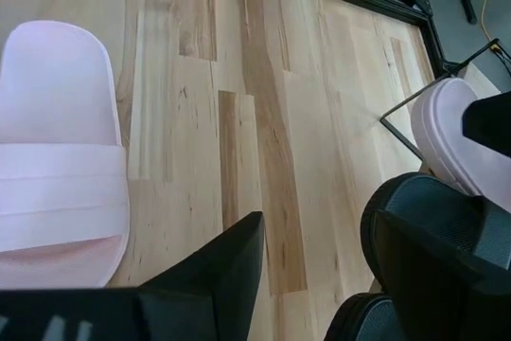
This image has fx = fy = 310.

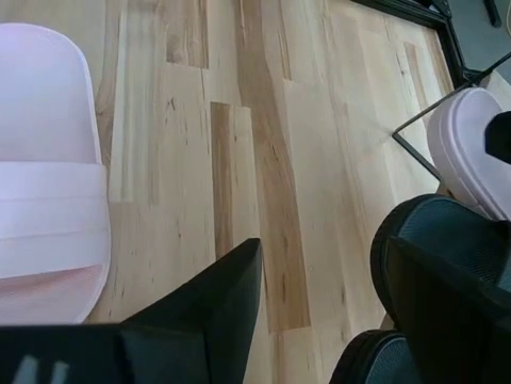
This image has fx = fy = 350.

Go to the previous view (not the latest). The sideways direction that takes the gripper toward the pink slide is right.
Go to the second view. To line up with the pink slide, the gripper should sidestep right.
